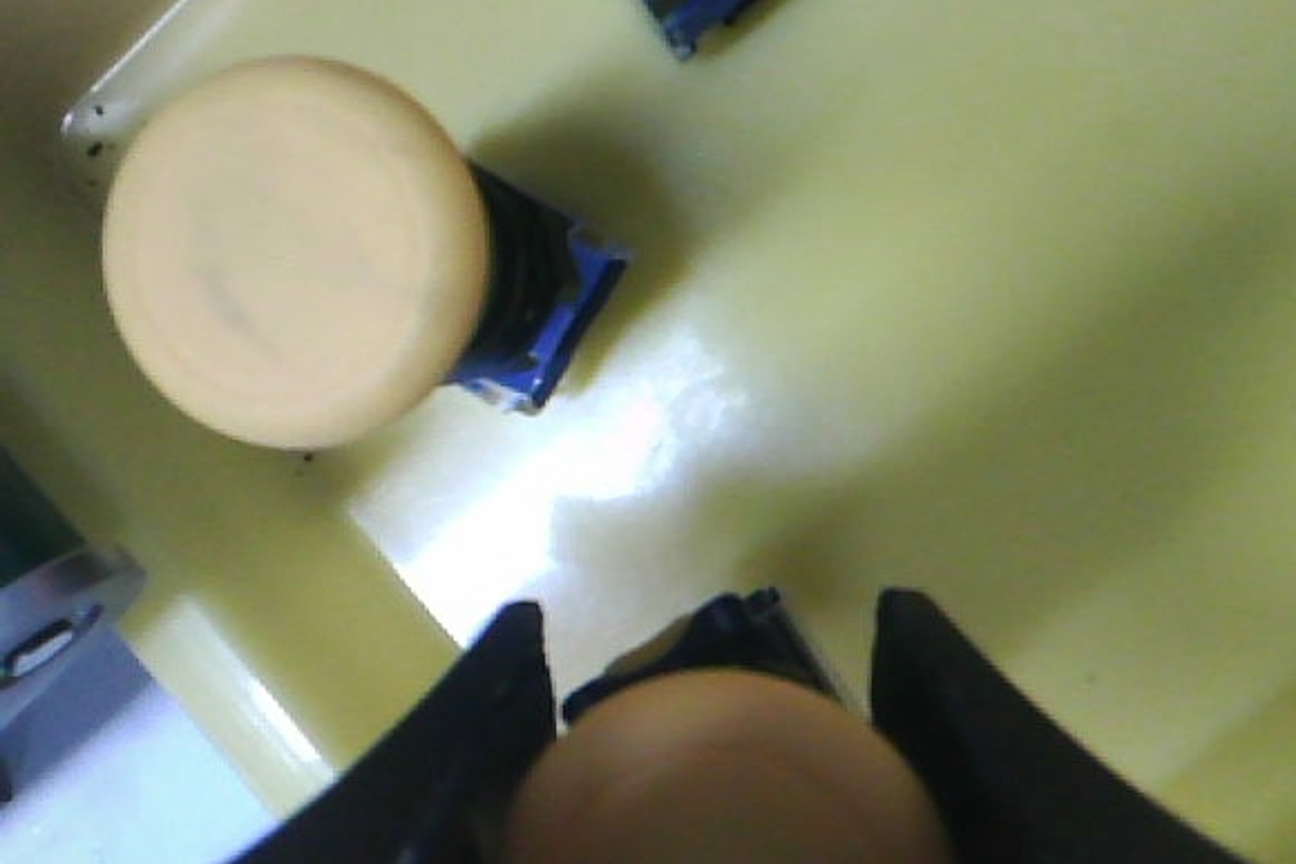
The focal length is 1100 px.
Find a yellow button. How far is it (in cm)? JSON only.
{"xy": [300, 235], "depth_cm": 10.6}
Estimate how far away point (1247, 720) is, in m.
0.172
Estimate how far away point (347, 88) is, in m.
0.107
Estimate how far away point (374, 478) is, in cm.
18.7
